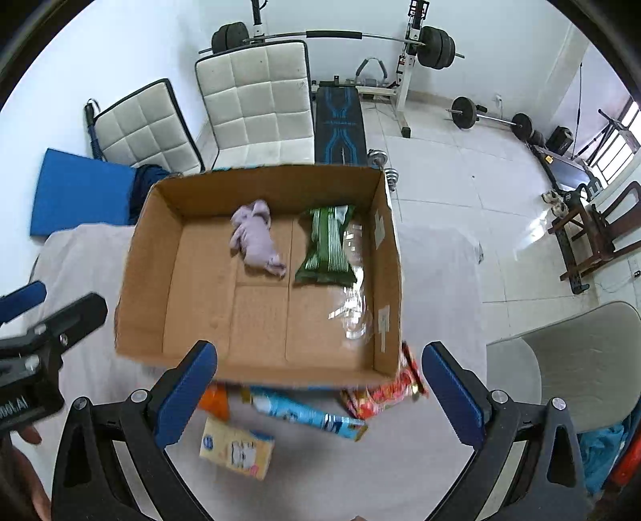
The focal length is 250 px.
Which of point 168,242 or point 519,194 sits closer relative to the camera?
point 168,242

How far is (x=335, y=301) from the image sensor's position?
331 mm

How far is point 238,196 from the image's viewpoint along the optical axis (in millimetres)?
332

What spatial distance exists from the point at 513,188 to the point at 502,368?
1.465m

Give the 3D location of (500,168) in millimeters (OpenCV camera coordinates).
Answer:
(1355, -788, 1374)

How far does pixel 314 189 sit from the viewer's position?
0.321 m

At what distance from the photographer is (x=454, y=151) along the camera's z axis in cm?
140.6

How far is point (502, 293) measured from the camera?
1053 mm

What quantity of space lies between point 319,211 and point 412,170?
1262 mm

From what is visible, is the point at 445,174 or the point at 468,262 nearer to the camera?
the point at 468,262

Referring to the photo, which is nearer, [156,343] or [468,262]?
[156,343]

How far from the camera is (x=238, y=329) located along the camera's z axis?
322 mm

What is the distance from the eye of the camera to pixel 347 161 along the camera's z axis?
1.188 metres

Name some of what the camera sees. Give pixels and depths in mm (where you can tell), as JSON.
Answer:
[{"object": "pale yellow tissue pack", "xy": [236, 447], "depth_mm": 249}, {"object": "crumpled clear wrapper", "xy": [355, 297]}, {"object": "red packet", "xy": [385, 391], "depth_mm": 274}, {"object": "light blue packet", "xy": [309, 417], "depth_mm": 274}]

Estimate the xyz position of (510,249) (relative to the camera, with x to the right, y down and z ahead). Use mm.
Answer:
(1130, -139, 1142)

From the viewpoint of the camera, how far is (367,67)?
1324 mm

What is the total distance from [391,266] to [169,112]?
0.880 m

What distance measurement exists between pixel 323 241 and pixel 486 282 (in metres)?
1.156
